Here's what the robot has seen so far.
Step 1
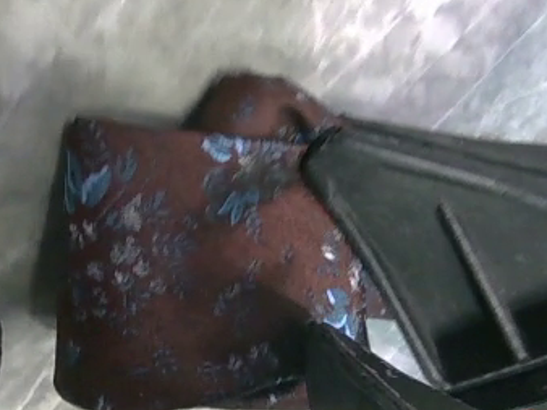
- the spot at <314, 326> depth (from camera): 14.3 cm
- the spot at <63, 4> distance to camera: 11.0 cm
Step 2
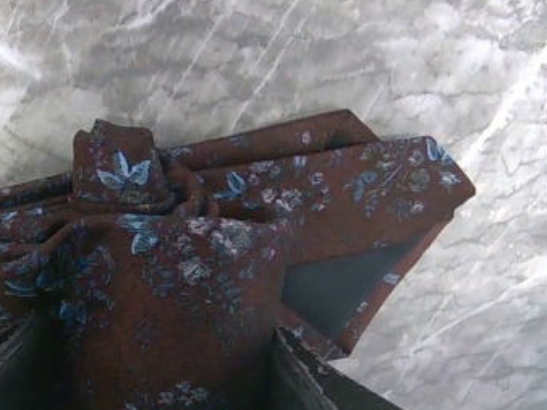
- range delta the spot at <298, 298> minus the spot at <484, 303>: -5.7 cm
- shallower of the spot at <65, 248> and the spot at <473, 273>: the spot at <65, 248>
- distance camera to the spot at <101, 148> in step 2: 14.1 cm
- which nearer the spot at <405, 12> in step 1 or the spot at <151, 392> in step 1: the spot at <151, 392> in step 1
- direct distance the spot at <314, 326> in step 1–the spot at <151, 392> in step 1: 4.0 cm
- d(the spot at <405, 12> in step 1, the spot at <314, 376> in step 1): 11.6 cm
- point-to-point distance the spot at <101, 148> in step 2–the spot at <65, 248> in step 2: 2.6 cm
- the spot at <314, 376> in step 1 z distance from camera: 13.7 cm
